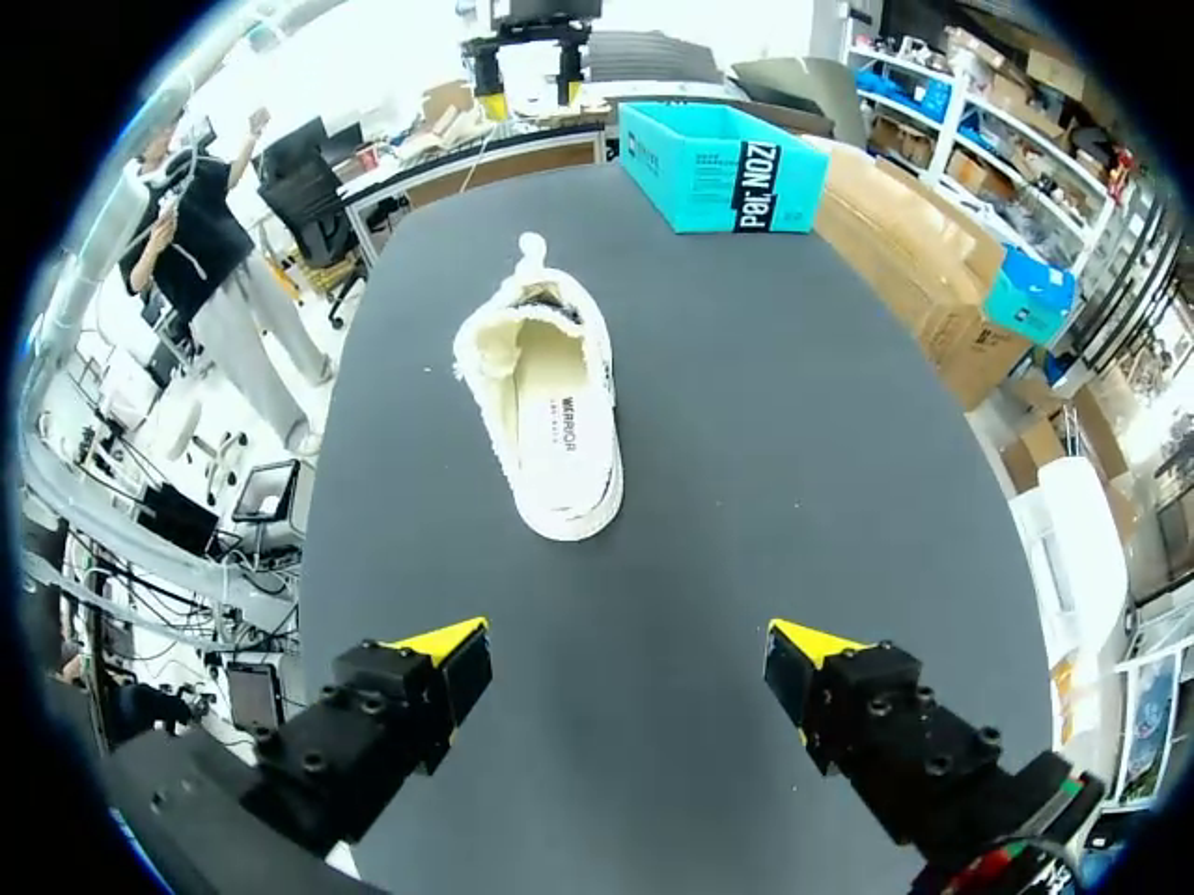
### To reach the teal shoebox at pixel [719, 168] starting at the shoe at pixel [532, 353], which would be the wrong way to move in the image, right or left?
left

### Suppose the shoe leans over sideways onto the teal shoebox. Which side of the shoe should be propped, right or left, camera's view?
right

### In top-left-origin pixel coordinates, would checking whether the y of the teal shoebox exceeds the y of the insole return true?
no

